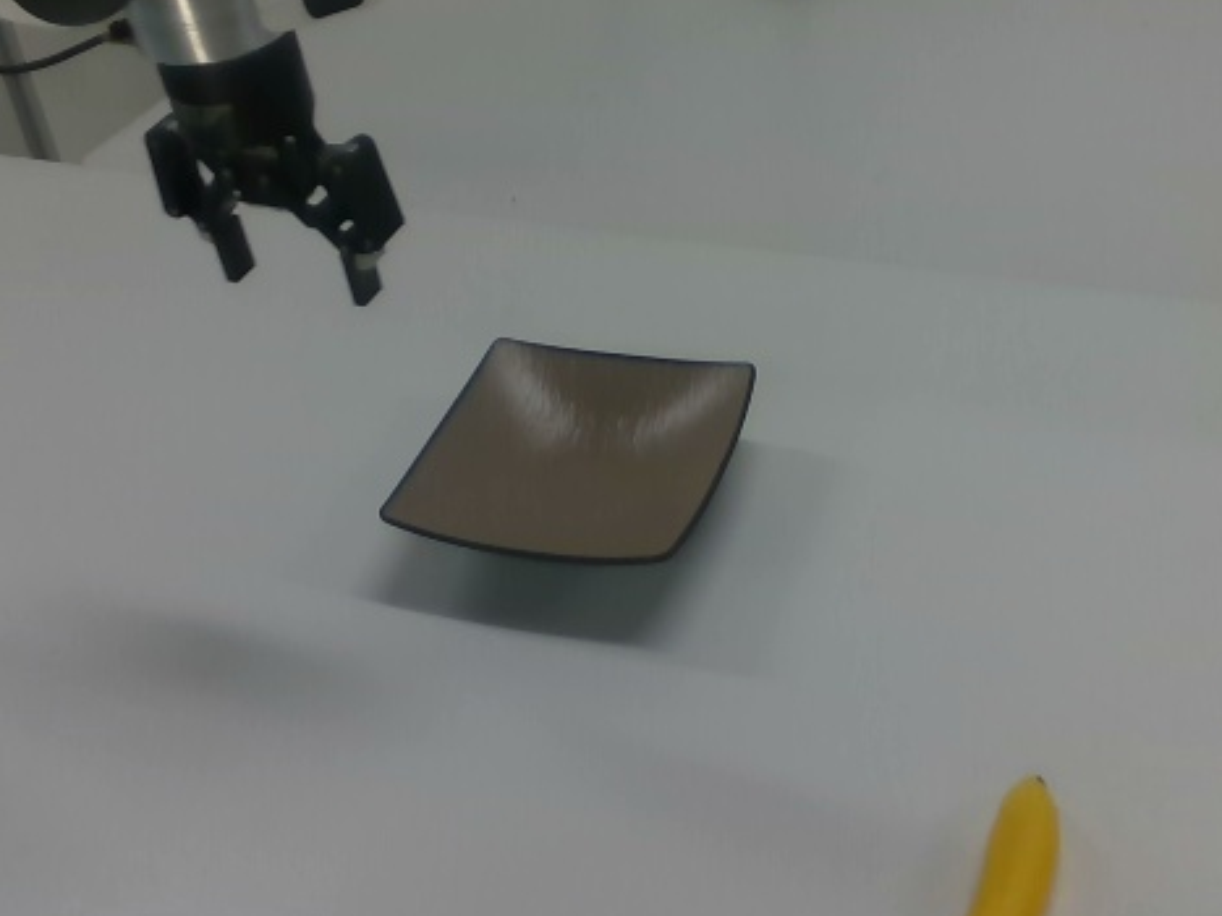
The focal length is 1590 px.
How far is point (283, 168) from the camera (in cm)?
86.4
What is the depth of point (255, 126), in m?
0.832
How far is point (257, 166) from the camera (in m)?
0.872
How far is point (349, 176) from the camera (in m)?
0.843
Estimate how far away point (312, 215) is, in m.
0.868
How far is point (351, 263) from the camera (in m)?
0.891
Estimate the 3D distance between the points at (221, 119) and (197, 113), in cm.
1.3
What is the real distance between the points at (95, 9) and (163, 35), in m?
0.085
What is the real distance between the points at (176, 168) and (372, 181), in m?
0.130
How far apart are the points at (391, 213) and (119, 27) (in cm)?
17.2
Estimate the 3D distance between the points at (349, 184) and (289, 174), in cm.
4.0
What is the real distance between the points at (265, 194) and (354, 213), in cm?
6.0
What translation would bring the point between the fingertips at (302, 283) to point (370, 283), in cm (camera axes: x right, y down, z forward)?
4.5, 0.1, -3.8
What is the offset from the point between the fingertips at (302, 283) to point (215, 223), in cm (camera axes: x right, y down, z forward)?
-4.9, -3.5, -0.9
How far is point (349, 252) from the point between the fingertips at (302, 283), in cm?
6.8
